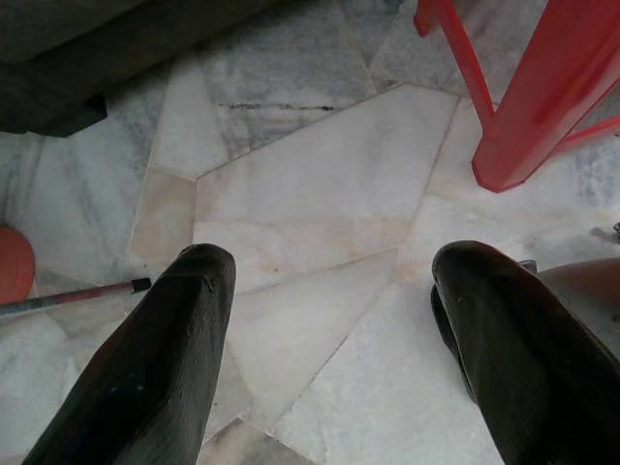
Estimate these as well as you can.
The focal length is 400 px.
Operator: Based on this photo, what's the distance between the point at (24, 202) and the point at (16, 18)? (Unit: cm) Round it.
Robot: 48cm
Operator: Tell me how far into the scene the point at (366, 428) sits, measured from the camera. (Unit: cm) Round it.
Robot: 62cm
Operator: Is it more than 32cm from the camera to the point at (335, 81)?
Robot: yes
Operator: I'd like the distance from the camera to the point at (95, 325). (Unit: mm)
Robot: 761mm
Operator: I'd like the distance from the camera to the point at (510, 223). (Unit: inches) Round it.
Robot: 24in
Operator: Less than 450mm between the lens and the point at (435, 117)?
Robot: no
